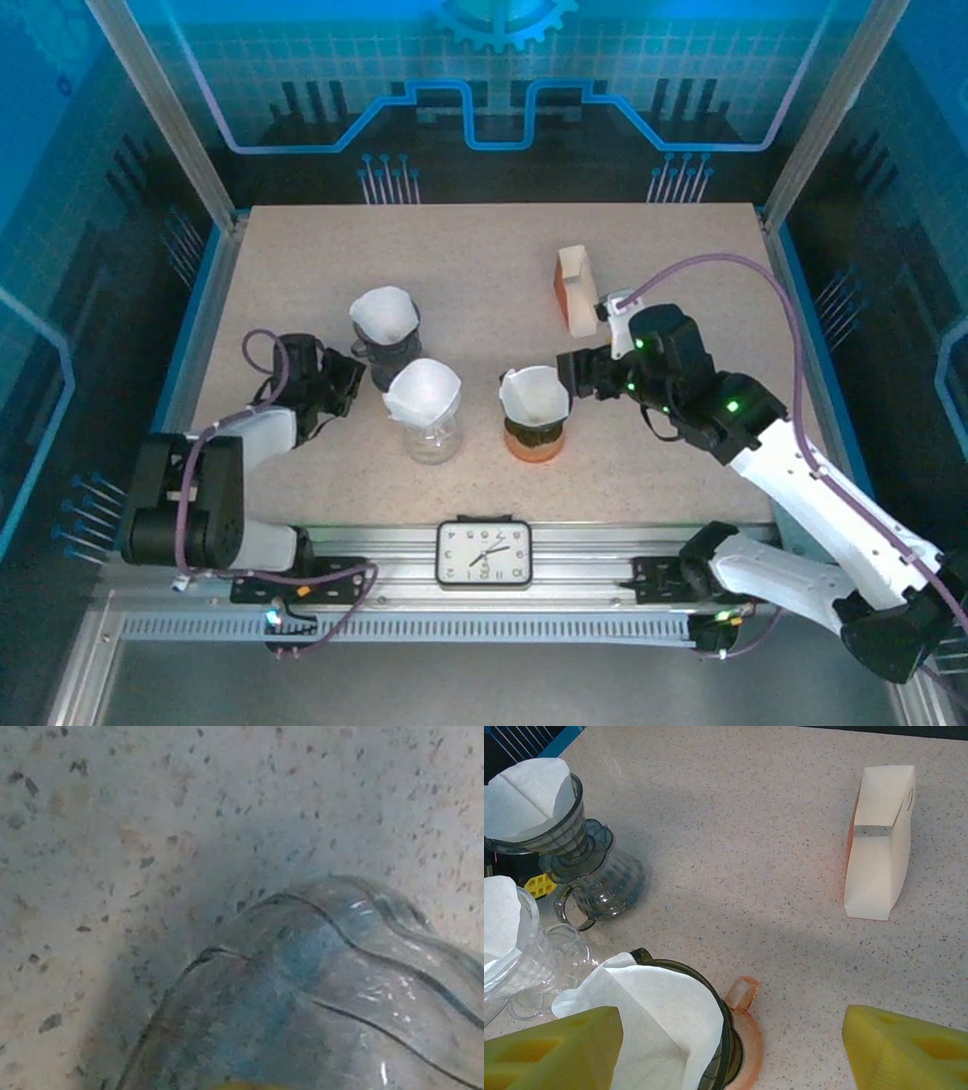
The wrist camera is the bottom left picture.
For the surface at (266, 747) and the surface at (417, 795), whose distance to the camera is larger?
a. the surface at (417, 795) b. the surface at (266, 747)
a. the surface at (417, 795)
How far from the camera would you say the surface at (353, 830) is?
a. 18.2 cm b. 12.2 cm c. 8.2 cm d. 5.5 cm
a. 18.2 cm
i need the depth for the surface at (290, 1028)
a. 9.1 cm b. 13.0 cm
b. 13.0 cm
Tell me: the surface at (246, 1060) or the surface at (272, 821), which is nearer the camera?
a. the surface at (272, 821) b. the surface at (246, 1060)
b. the surface at (246, 1060)
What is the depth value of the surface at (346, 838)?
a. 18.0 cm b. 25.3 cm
a. 18.0 cm
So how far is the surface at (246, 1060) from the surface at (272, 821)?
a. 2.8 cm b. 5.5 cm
b. 5.5 cm
